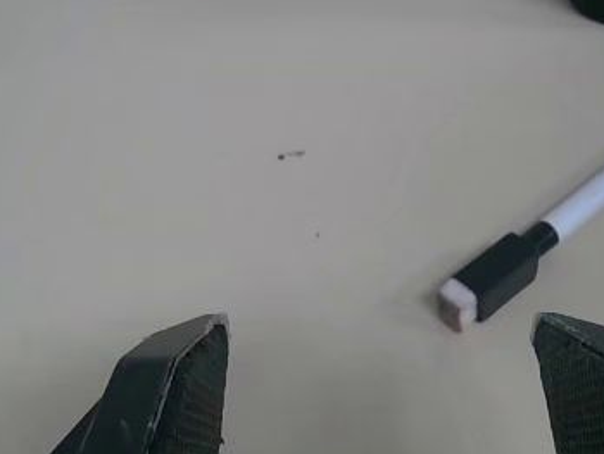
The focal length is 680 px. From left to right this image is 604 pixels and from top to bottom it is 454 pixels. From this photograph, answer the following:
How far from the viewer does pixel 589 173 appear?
206mm

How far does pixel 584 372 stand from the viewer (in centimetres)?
8.3

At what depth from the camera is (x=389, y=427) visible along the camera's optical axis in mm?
141

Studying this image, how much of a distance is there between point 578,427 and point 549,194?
128 millimetres

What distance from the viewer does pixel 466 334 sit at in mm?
171

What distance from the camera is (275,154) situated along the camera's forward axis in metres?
0.238

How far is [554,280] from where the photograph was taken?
181mm

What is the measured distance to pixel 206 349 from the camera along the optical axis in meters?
0.088

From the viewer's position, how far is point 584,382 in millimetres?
83

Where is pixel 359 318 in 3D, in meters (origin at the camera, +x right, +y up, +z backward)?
(0.015, -0.024, -0.179)

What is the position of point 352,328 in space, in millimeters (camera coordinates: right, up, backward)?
(13, -27, -177)

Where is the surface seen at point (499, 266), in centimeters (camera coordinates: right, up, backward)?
(5.1, -1.0, -17.5)

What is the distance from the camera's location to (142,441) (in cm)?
6.6

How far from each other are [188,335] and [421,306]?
0.344ft
